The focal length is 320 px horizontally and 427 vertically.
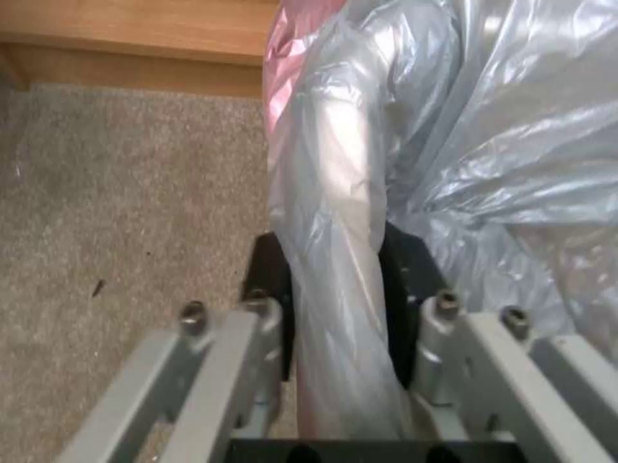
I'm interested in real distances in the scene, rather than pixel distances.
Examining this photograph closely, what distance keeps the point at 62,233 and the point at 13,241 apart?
0.152 ft

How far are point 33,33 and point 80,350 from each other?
0.258 meters

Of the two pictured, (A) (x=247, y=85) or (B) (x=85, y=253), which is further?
(A) (x=247, y=85)

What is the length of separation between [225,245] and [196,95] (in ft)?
0.537

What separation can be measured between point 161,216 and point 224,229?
7.3 centimetres

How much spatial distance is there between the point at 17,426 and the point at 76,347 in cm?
6.2

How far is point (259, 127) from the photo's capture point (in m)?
0.404

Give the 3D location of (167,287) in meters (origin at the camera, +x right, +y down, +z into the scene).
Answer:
(-0.148, 0.046, 0.330)

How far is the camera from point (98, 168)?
363 mm

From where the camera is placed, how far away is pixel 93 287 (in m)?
0.320

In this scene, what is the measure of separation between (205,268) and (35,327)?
164mm

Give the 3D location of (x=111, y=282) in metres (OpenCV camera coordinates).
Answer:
(-0.205, 0.041, 0.324)

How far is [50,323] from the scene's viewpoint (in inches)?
12.02

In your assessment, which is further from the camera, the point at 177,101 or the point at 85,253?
the point at 177,101

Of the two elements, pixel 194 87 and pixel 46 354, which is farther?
pixel 194 87

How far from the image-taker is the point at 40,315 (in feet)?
1.006

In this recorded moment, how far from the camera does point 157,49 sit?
0.346 m

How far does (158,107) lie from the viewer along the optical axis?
15.61 inches

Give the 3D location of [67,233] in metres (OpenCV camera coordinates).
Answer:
(-0.259, 0.003, 0.335)

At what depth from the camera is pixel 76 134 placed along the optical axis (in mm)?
373

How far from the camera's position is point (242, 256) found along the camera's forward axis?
350mm
